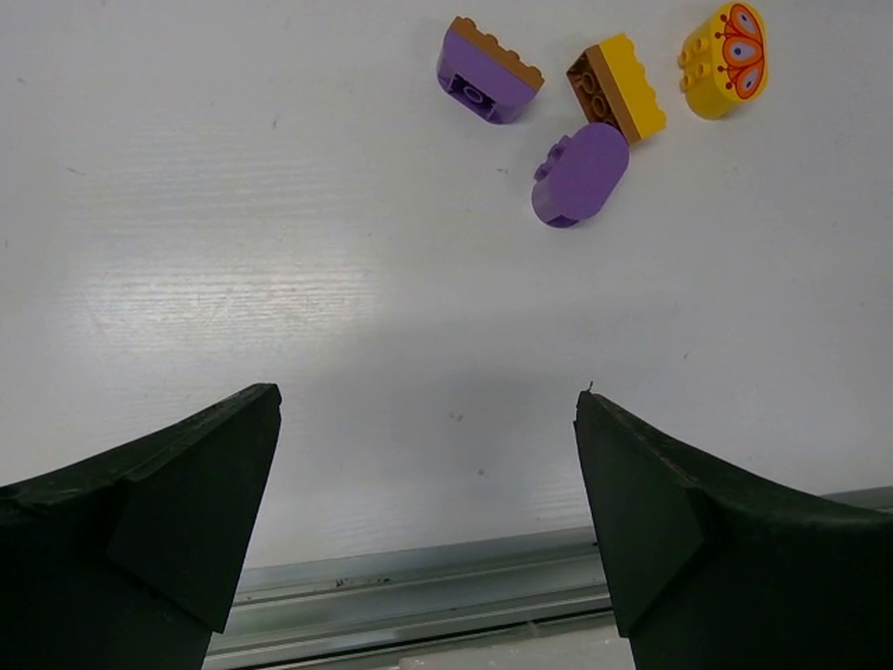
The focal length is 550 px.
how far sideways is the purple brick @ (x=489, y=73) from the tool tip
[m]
Taken left-right from the claw, the purple brick @ (x=489, y=73) is located 0.029 meters to the right.
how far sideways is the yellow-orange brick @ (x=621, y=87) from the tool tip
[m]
Taken left-right from the claw, the yellow-orange brick @ (x=621, y=87) is located 0.110 meters to the right.
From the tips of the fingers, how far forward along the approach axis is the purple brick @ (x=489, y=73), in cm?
For the fingertips to be even with the purple brick @ (x=489, y=73), the arm must advance 24.0 centimeters.
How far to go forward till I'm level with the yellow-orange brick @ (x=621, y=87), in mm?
The gripper's remaining advance to be level with the yellow-orange brick @ (x=621, y=87) is 248 millimeters.
